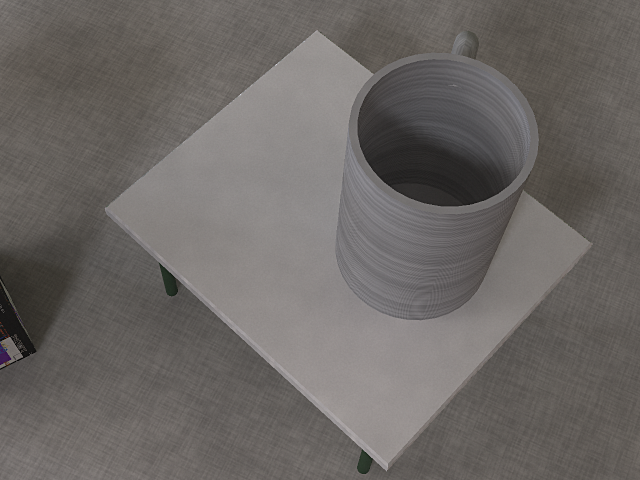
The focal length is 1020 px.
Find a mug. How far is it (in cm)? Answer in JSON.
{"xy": [432, 158], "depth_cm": 44.4}
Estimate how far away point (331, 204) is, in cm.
46.3
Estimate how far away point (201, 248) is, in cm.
45.1
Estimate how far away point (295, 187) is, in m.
0.466
